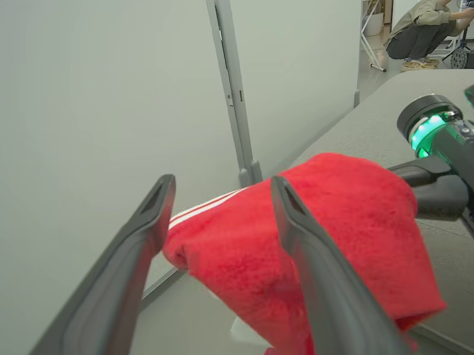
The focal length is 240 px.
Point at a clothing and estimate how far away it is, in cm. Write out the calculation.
Pixel: (418, 40)
Edges: (420, 25), (422, 57)
Size in the image = √((422 − 420)² + (57 − 25)²) = 32 px
True size ≈ 28.3 cm
Depth = focal length × true size / size in the image = 240 × 28.3 / 32 = 212.2 cm
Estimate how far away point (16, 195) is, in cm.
43.1
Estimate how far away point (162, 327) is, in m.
0.661
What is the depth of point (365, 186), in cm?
13.6
